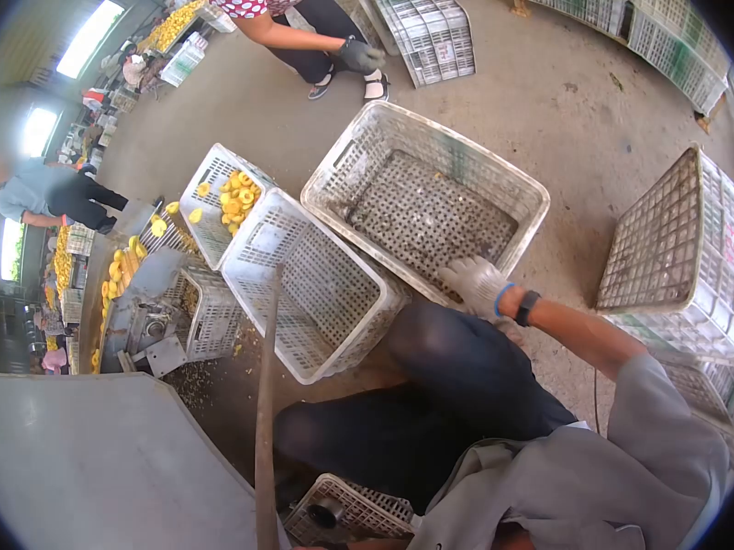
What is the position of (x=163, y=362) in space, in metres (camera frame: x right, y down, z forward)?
(-0.705, 0.307, 0.761)

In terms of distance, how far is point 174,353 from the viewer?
0.805 m

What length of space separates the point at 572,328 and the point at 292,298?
0.928 metres

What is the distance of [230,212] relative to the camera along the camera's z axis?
3.786ft

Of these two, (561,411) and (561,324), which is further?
(561,411)

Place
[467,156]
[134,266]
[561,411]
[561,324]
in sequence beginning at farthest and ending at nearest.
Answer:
[134,266] > [467,156] > [561,411] > [561,324]

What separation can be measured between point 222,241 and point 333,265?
51.5 centimetres

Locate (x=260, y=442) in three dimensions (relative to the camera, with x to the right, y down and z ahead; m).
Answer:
(-0.143, 0.229, 0.314)

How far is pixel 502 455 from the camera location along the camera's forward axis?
0.372 metres

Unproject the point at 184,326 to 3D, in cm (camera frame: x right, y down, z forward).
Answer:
(-90.8, 25.7, 117.7)

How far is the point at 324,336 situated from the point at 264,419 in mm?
601

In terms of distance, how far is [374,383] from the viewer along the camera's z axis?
871 mm

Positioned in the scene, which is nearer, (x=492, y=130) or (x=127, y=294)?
(x=127, y=294)

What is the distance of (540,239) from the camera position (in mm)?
759

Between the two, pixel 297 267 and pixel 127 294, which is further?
pixel 297 267

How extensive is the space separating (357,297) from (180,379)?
46.93 inches

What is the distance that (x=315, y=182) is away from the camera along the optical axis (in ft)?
2.289

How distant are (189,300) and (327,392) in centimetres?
93.4

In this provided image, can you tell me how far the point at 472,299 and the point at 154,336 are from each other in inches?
39.65

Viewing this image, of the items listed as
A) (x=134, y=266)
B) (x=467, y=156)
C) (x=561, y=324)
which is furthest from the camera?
(x=134, y=266)

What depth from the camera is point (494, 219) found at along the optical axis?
0.797 m

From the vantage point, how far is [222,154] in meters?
1.088

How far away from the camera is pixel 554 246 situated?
2.376 feet
